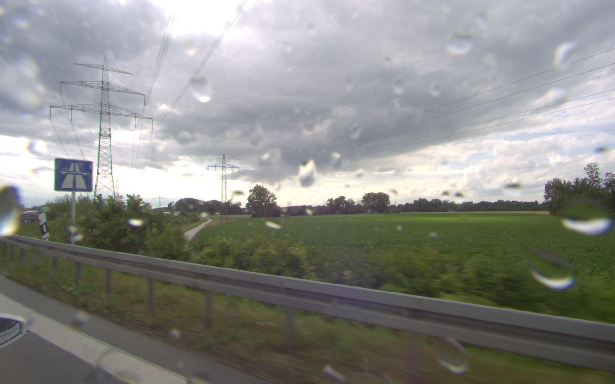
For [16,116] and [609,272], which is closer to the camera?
[16,116]

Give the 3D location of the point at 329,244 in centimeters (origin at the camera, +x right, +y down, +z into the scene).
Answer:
(264, 557, 3854)

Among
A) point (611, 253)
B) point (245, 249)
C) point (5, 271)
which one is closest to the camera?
point (5, 271)

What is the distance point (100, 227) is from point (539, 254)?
32.9 m

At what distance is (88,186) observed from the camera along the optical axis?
8.61m

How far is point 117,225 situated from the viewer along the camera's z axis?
1092 centimetres

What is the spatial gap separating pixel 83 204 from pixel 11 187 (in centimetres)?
150

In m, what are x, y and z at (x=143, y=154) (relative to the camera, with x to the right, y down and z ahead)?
(-4.87, -1.23, 9.28)

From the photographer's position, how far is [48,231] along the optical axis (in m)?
7.37

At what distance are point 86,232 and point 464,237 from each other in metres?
45.7

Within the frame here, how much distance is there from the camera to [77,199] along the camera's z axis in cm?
853

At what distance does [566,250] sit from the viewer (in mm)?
31228

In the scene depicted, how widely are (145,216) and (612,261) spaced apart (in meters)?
32.3

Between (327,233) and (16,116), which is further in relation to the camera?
(327,233)

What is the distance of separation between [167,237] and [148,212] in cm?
359

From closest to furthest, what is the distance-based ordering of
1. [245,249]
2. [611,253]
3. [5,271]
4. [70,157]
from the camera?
1. [5,271]
2. [70,157]
3. [245,249]
4. [611,253]

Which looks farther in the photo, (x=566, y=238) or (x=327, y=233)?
(x=327, y=233)

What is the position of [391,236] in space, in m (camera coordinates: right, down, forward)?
(12.47, 5.59, 47.10)

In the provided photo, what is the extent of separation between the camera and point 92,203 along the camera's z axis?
8.82m

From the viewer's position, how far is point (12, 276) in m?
6.84

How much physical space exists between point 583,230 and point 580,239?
728 inches

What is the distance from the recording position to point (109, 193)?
29.2ft

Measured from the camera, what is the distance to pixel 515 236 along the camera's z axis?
4628cm
